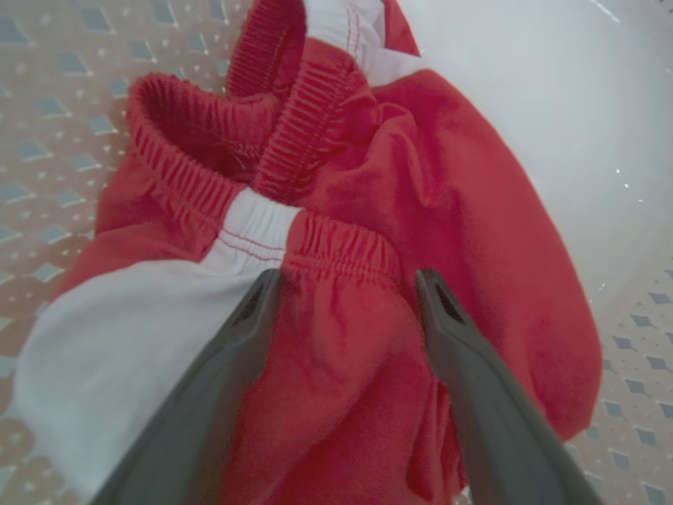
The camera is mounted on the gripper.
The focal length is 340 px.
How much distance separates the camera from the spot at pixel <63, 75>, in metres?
It's 0.09 metres away.

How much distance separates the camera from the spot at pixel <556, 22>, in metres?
It's 0.16 metres away.

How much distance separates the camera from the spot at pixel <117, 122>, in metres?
It's 0.12 metres away.

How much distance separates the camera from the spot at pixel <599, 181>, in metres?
It's 0.17 metres away.

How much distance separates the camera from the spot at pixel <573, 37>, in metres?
It's 0.16 metres away.

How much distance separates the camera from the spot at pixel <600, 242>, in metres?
It's 0.16 metres away.

